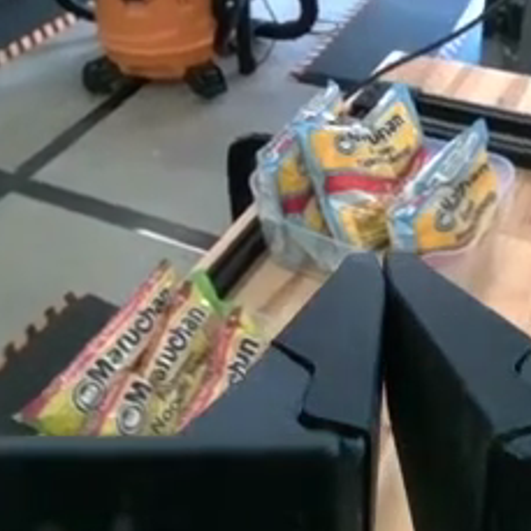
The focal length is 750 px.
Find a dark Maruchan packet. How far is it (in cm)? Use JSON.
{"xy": [61, 411], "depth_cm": 42.0}
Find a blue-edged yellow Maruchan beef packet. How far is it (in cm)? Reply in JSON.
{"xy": [444, 209], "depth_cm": 57.1}
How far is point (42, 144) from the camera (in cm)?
227.7
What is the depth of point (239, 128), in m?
2.296
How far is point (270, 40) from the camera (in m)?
2.767
